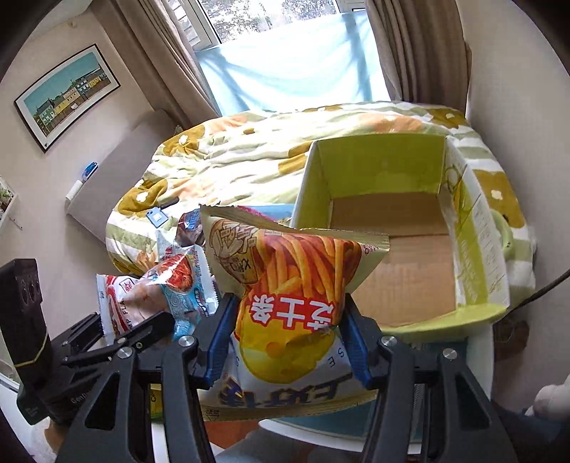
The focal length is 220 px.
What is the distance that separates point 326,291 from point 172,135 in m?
1.697

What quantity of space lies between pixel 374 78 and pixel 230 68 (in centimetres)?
94.8

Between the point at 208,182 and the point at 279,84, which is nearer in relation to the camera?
the point at 208,182

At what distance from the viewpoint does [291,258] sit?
9.9cm

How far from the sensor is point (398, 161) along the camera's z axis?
32.4 centimetres

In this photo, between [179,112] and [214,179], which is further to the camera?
[179,112]

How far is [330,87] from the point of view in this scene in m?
1.113

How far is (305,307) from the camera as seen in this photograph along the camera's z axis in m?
0.092

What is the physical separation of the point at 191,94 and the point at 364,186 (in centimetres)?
139.0

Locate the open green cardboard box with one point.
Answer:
(473, 245)

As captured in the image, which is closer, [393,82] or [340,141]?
[340,141]

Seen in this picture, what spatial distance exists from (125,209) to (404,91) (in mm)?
1636

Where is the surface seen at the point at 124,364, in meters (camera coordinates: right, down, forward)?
(-0.062, 0.047, 0.057)

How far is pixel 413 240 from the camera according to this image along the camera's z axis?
0.305 meters

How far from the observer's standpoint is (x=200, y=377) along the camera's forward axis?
0.064 meters

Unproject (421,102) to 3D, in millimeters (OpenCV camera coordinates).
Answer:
(798, -829, 898)

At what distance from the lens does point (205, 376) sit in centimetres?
6.4

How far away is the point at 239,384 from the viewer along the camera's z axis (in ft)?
0.273
